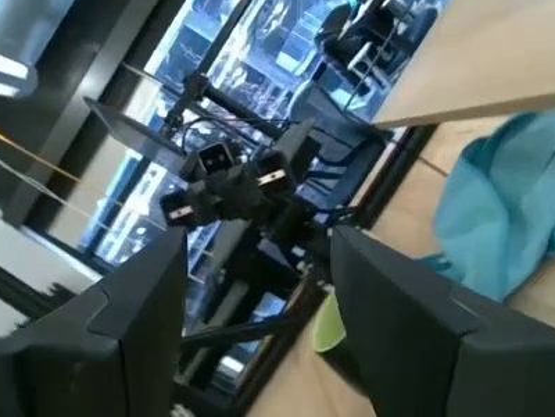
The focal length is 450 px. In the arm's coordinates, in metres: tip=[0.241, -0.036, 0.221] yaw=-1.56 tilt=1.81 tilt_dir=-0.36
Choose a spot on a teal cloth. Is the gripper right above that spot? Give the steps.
Teal cloth: at (533, 175)
Going straight down, the gripper lands: below the image
Offset right in the image ≈ 0.175 m
Offset up in the image ≈ 0.275 m
Image right, in the arm's axes = (cos(yaw), sin(yaw)) = (cos(-1.56), sin(-1.56)) = (0.011, -1.000)
Image up, in the arm's axes = (-sin(yaw), cos(yaw)) = (1.000, 0.011)
Move = offset right × image right + offset up × image up = 0.175 × (0.011, -1.000) + 0.275 × (1.000, 0.011) = (0.277, -0.172) m
Target = tip + move = (0.241, -0.036) + (0.277, -0.172) = (0.518, -0.208) m
Distance to move = √(0.277² + (-0.172)²) = 0.326 m
Lined up (within 0.02 m)? 0.326 ≥ 0.02, so no
